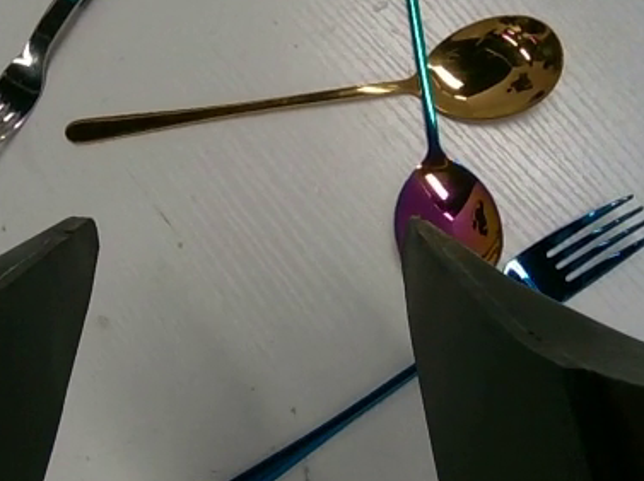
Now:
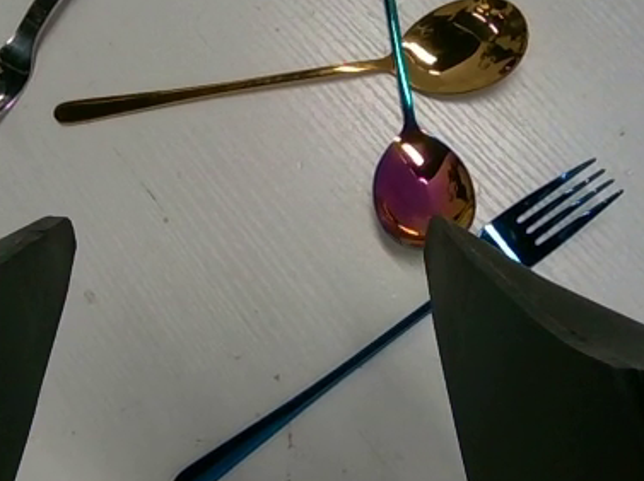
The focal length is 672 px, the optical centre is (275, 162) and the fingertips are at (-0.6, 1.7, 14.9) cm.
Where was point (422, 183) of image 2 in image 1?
[447, 218]
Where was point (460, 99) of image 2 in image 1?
[488, 124]
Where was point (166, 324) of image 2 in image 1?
[180, 352]
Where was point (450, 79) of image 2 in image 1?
[477, 104]
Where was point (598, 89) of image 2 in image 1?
[638, 115]
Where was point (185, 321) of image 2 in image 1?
[199, 350]
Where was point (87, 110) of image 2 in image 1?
[99, 128]
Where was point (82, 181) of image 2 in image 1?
[95, 203]
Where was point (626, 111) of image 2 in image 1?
out of view
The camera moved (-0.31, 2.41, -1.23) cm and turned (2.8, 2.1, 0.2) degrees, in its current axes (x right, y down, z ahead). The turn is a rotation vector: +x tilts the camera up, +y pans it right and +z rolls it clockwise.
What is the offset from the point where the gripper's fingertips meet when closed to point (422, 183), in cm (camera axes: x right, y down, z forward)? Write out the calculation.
Match in image 1: (447, 218)
Lens distortion: small
Corrected for the turn = (447, 218) rotated by (-2.8, -2.1, -0.2) degrees = (422, 250)
Disparity in y = 250 - 183 = 67 px
Pixels from centre = 250 - 162 = 88 px
Depth = (focal length × move down - pixels from centre × move ahead) / disparity = (672 × 2.41 - 88 × (-1.23)) / 67 = (1619.52 - (-108.24)) / 67 = 1727.76 / 67 = 25.8 cm
Right of the camera = (x - centre x) × depth / focal length = (422 - 275) × 25.8 / 672 = 5.6 cm
Down from the camera = (y - centre y) × depth / focal length = (183 - 162) × 25.8 / 672 = 0.8 cm
Offset = (right, down, depth) - fingertips = (5.6, 0.8, 25.8) - (-0.6, 1.7, 14.9) = (6.2, -0.9, 10.9) cm
Would the fingertips close on that exact spot? no
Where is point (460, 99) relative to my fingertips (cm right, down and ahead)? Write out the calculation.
Match in image 1: (488, 124)
Lens distortion: small
Corrected for the turn = (488, 124) rotated by (-2.8, -2.1, -0.2) degrees = (461, 156)
Disparity in y = 156 - 99 = 57 px
Pixels from centre = 156 - 162 = -6 px
Depth = (focal length × move down - pixels from centre × move ahead) / disparity = (672 × 2.41 - (-6) × (-1.23)) / 57 = (1619.52 - 7.38) / 57 = 1612.14 / 57 = 28.3 cm
Right of the camera = (x - centre x) × depth / focal length = (460 - 275) × 28.3 / 672 = 7.8 cm
Down from the camera = (y - centre y) × depth / focal length = (99 - 162) × 28.3 / 672 = -2.7 cm
Offset = (right, down, depth) - fingertips = (7.8, -2.7, 28.3) - (-0.6, 1.7, 14.9) = (8.4, -4.4, 13.4) cm
Would the fingertips close on that exact spot? no
